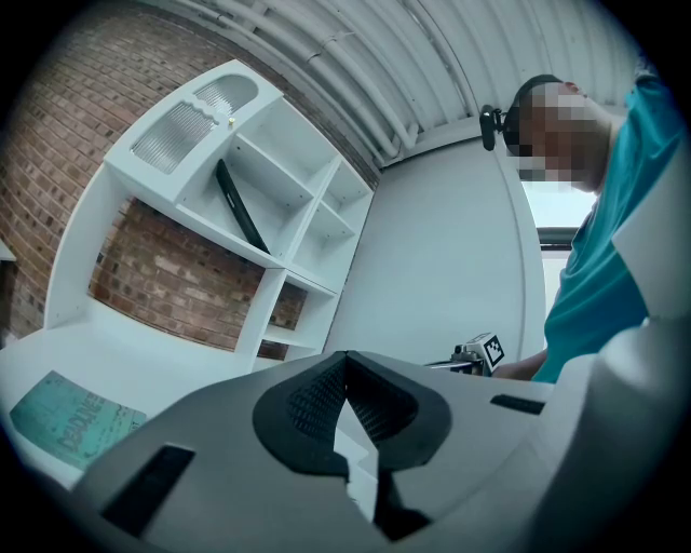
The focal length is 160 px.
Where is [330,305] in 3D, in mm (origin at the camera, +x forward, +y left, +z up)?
(732, 67, -135)

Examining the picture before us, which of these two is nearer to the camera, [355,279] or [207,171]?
[207,171]

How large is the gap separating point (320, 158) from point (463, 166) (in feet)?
3.63

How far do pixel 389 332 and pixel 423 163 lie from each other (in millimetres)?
1492

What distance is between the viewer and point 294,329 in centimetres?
92.0

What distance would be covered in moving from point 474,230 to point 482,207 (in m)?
0.18

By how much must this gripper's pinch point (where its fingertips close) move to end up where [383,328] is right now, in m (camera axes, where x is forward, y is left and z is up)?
(0.831, -0.221, -0.269)

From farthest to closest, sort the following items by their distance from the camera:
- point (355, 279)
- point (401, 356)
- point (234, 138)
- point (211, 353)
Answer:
point (355, 279) > point (401, 356) > point (211, 353) > point (234, 138)

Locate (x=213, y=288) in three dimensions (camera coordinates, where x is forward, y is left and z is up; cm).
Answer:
(62.1, 60.1, -6.1)

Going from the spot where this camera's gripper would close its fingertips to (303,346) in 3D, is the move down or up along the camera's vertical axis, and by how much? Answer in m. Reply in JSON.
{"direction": "down", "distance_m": 0.236}

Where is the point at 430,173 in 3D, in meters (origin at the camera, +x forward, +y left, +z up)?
(1.169, -0.721, 0.874)

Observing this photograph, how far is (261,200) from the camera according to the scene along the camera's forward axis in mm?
699

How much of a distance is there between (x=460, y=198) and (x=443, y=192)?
14.9 cm

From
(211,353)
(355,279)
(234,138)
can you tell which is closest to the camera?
(234,138)

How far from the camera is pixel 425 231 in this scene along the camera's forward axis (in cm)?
101.2

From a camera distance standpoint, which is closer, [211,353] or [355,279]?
[211,353]

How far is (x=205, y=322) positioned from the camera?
593mm

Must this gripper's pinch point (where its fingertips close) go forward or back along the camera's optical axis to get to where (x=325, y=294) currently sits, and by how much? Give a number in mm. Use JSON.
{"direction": "forward", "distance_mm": 669}

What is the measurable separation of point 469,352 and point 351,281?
100.7cm

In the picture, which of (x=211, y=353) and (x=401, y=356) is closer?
(x=211, y=353)

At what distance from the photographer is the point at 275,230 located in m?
0.76

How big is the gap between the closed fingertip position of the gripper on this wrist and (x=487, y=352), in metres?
0.32

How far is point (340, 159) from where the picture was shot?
0.73 m

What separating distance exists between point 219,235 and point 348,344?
3.117 ft

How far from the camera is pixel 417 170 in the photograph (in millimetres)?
1279

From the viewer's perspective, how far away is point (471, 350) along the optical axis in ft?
0.93

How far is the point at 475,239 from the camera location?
2.556ft
